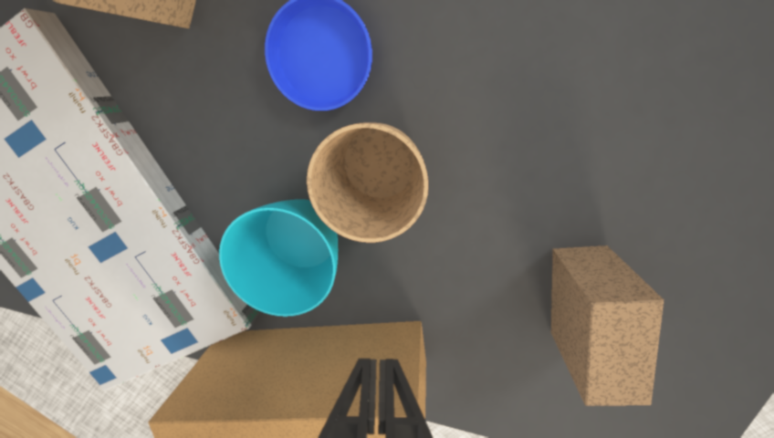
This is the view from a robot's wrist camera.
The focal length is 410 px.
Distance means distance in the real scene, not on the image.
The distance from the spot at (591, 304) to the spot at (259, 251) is 8 inches.
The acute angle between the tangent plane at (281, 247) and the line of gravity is 90°.
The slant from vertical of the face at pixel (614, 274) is 0°.
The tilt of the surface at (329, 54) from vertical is 90°.
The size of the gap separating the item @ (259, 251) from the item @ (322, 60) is 2 inches.
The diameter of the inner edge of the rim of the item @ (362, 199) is 2 inches.
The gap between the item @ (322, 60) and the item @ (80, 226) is 4 inches.
